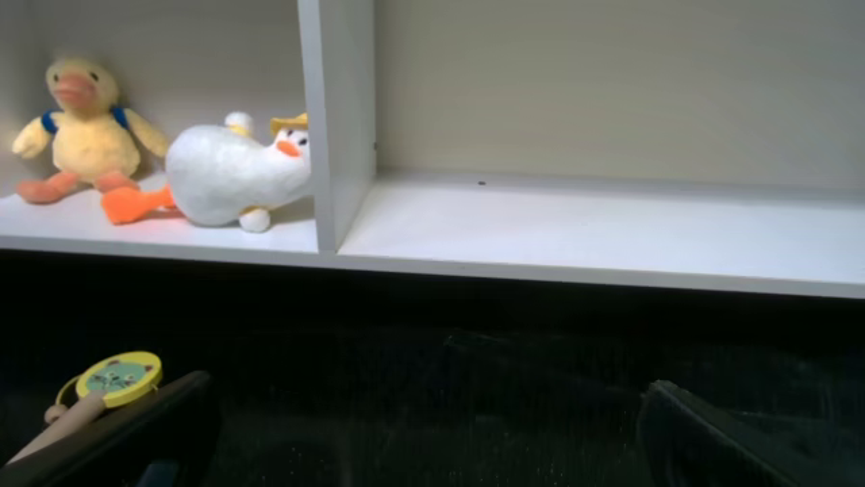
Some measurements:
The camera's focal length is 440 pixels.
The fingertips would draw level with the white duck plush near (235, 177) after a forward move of 22.1 cm.
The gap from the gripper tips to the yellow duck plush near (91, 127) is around 42.5 cm.
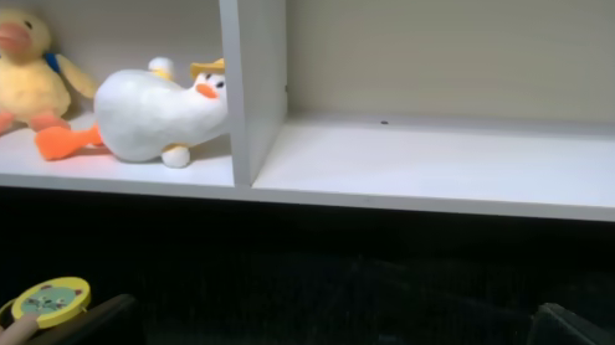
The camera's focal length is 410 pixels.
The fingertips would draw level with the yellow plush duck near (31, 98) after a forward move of 29.0 cm.
